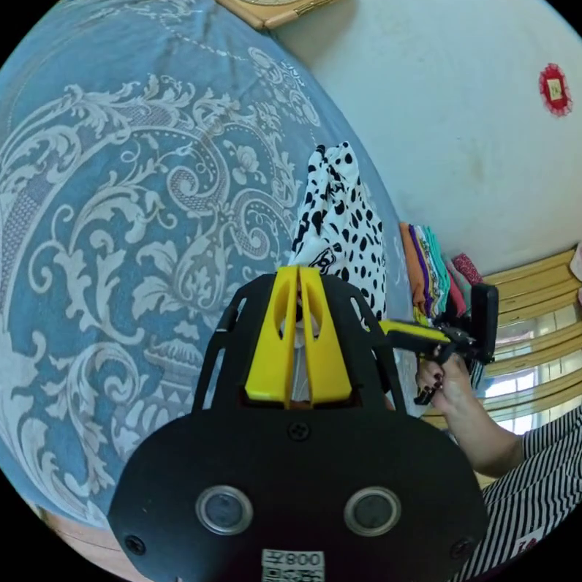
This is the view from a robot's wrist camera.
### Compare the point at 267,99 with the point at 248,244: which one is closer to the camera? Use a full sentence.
From the camera's viewpoint, the closer of the point at 267,99 and the point at 248,244 is the point at 248,244.

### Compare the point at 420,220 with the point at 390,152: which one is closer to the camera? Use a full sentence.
From the camera's viewpoint, the closer of the point at 420,220 and the point at 390,152 is the point at 390,152.

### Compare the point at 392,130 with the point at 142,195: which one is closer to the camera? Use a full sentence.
From the camera's viewpoint, the closer of the point at 392,130 and the point at 142,195 is the point at 142,195.

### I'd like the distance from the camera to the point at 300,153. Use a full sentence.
The distance between the lens and the point at 300,153 is 39.4 centimetres.

